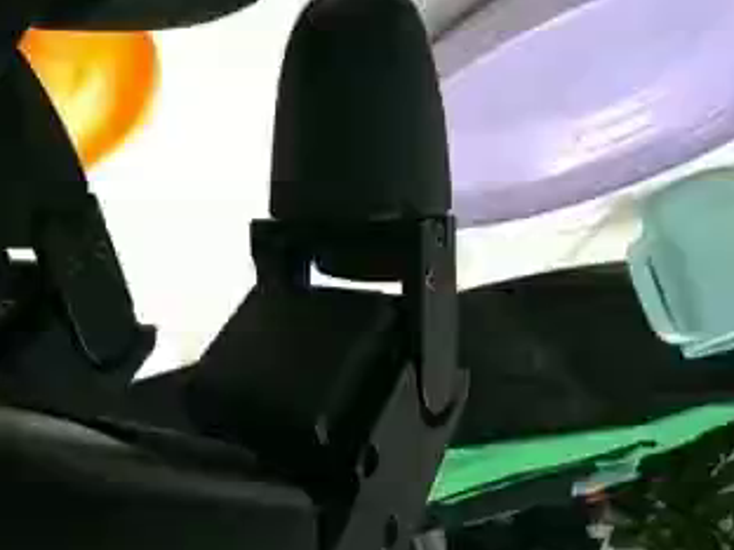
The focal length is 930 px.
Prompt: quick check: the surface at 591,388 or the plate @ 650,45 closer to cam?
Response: the plate @ 650,45

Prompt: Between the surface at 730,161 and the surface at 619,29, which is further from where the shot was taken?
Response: the surface at 730,161

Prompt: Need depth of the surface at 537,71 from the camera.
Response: roughly 33.2 cm

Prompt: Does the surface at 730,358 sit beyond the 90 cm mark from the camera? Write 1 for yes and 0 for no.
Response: 1

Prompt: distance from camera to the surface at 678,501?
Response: roughly 411.7 cm

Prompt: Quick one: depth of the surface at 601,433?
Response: roughly 102.2 cm

